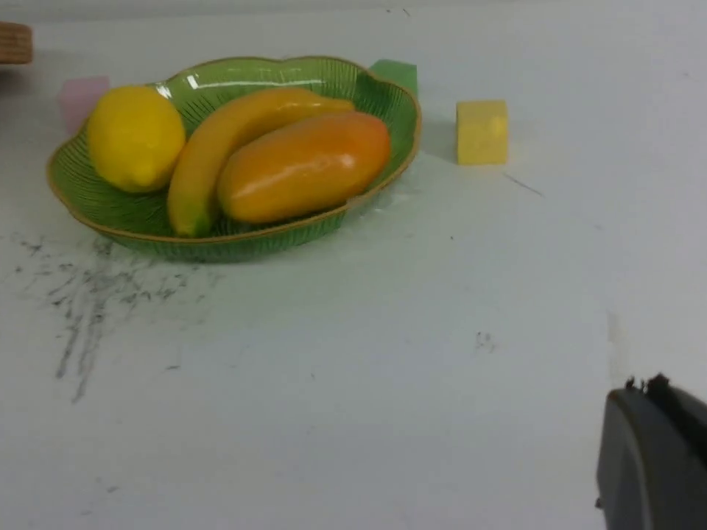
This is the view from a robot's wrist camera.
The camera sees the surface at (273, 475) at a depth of 290 mm.
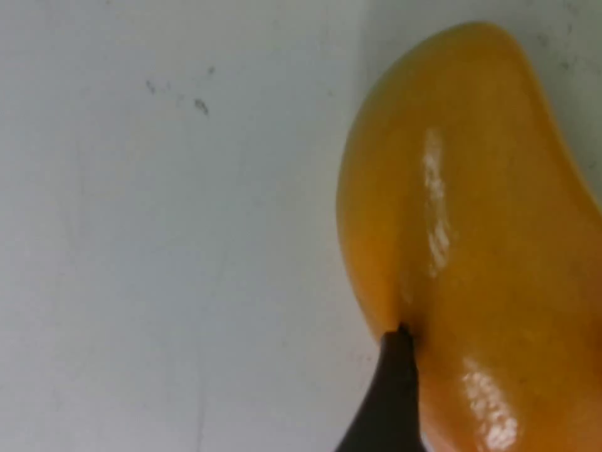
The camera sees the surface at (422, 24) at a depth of 162 mm.
